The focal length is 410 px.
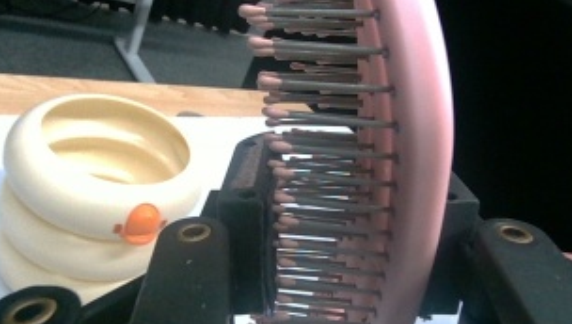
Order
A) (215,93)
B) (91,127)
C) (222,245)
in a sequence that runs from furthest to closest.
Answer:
(215,93), (91,127), (222,245)

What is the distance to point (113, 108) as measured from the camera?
0.251 m

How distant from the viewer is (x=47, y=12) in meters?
1.786

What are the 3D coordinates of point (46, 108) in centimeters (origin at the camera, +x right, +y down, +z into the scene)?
(-12.6, -2.8, 21.5)

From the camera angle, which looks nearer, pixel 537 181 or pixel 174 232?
pixel 174 232

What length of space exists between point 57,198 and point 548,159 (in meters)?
1.136

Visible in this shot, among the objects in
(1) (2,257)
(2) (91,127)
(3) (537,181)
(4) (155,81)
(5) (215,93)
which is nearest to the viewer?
(1) (2,257)

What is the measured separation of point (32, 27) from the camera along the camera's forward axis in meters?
1.637

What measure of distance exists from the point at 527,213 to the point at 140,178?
1.101m

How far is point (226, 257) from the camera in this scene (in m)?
0.068

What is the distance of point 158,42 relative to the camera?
2010 millimetres

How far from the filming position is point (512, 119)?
1069 mm

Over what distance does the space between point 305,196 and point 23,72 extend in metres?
1.637

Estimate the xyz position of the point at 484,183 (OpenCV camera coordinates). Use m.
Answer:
(0.560, 0.061, 1.142)

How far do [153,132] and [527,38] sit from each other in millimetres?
1076

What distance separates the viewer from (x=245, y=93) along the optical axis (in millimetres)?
620

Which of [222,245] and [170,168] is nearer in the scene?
[222,245]

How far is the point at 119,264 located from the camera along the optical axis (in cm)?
21.5

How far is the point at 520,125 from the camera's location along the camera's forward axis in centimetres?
105.8

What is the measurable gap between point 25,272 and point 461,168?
1165 millimetres

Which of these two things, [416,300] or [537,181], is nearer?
[416,300]

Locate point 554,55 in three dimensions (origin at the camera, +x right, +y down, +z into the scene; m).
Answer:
(0.659, -0.261, 0.984)
